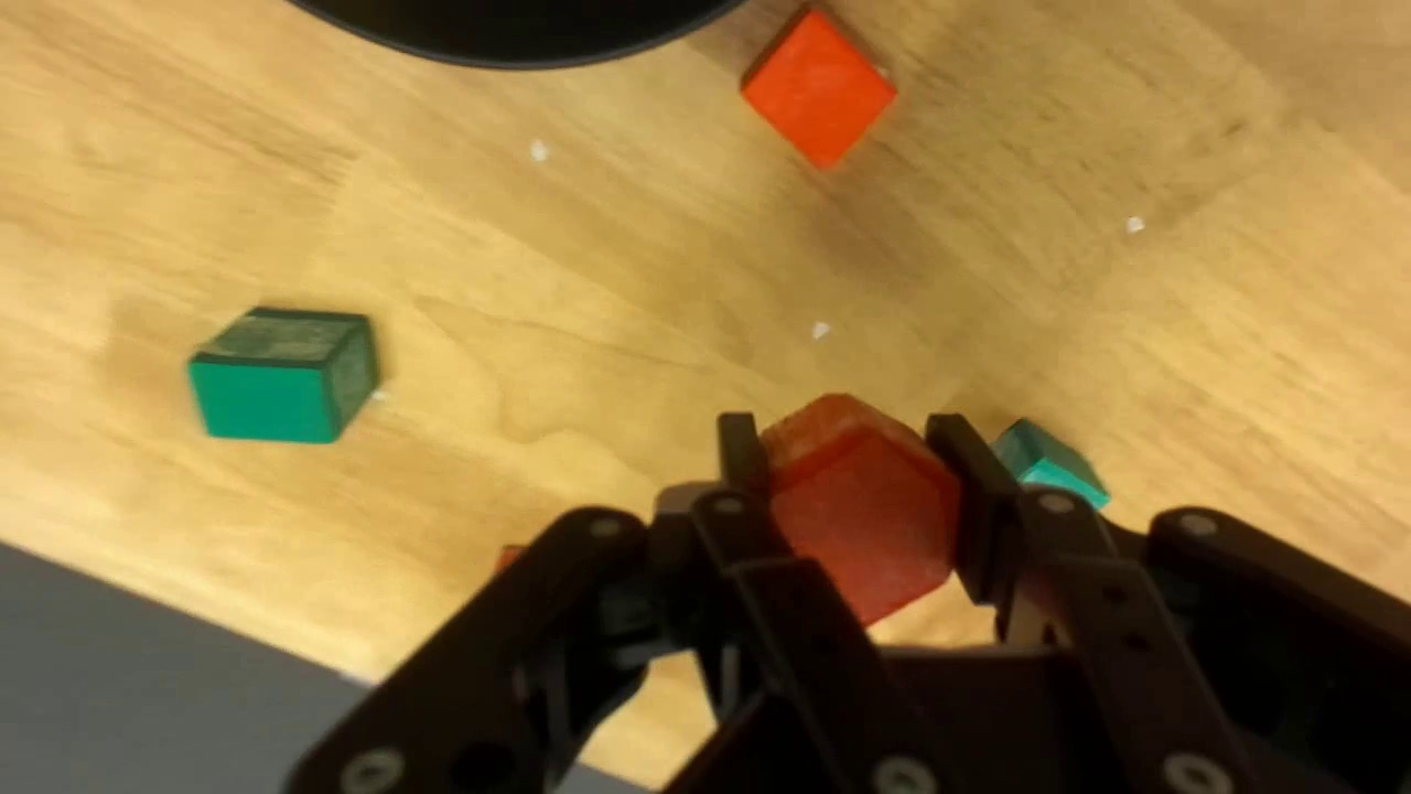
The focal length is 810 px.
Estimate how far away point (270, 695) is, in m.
0.385
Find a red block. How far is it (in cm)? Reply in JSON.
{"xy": [864, 492], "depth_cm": 15.1}
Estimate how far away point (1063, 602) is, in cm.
9.8
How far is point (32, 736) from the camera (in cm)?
41.3
